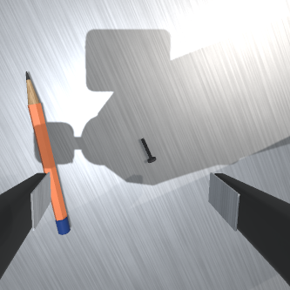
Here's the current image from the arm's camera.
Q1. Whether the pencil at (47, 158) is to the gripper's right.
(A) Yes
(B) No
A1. B

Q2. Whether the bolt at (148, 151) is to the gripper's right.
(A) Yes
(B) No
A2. A

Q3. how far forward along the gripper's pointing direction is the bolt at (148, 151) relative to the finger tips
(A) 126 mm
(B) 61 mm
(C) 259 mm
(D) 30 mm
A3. B

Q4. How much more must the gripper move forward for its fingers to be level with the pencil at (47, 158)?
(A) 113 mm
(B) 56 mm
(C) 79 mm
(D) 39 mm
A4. B

